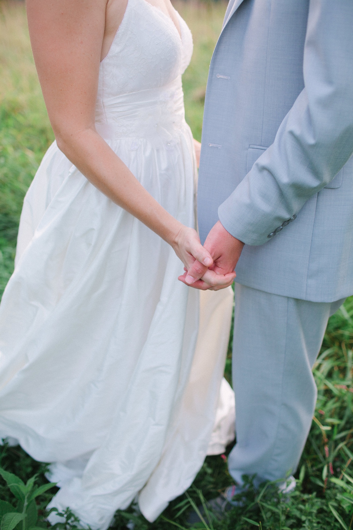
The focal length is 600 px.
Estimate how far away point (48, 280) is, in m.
1.302
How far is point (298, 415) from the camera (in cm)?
128.8
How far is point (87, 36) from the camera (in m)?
1.039
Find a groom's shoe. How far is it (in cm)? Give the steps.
Position in the image: (231, 503)
Edge pixels: (189, 515), (295, 480)
Size in the image = √((295 − 189)² + (515 − 480)²) = 112 px
Actual size ≈ 26.0 cm
Distance from the camera = focal length × actual size / size in the image = 600 × 26.0 / 112 = 139.3 cm
